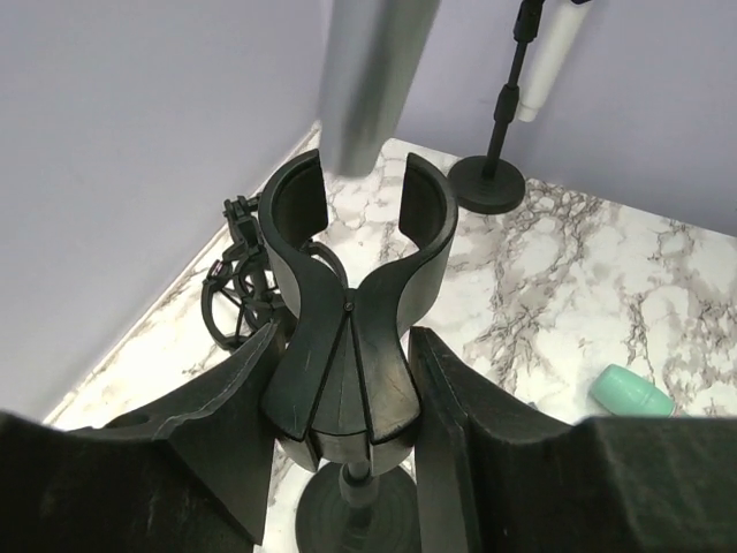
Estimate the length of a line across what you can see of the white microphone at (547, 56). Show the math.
Actual size ≈ 3.2 cm
Edges: (536, 51), (562, 63)
Size in pixels = √((562 - 536)² + (63 - 51)²) = 29 px
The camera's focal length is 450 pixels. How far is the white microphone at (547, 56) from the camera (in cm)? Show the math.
Distance from the camera = focal length · actual size / size in pixels = 450 · 3.2 / 29 = 49.7 cm
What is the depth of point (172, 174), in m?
0.489
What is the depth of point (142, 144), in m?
0.439
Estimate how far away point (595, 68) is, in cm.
55.1
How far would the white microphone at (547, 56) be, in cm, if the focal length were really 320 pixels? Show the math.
Distance from the camera = focal length · actual size / size in pixels = 320 · 3.2 / 29 = 35.3 cm
